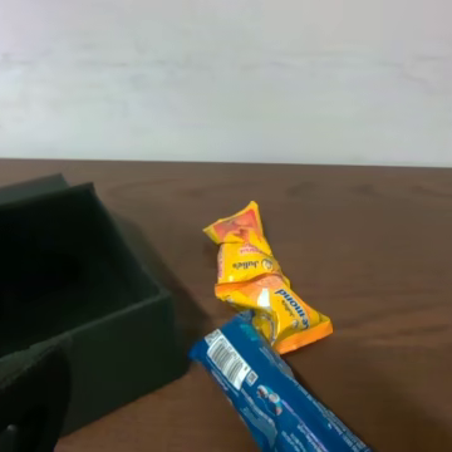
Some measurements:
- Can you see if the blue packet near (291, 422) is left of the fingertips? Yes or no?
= No
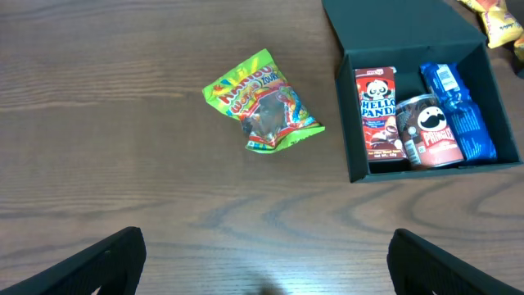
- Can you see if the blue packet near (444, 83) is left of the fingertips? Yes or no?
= No
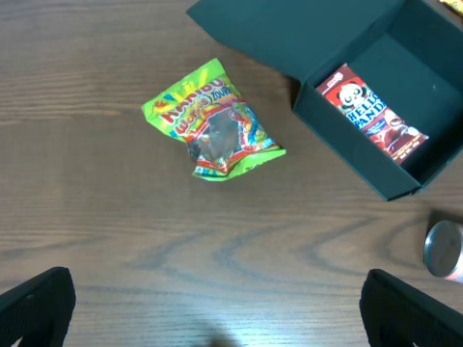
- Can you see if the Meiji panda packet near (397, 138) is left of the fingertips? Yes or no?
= No
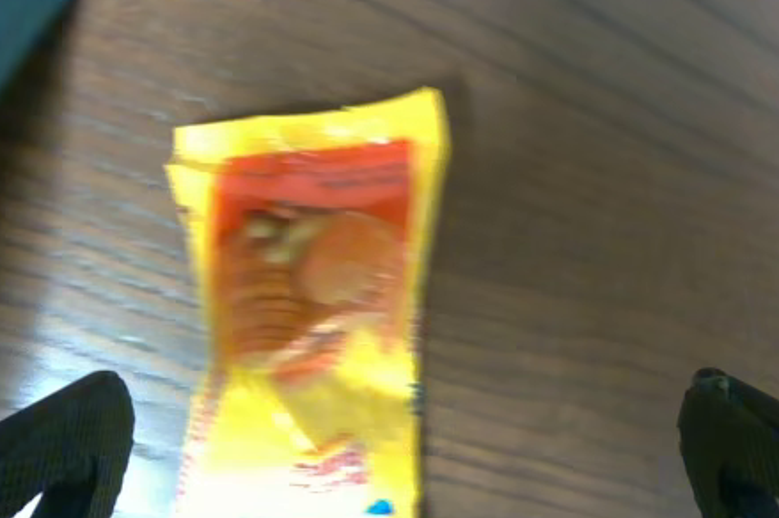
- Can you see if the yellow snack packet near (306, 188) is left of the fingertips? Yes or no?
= Yes
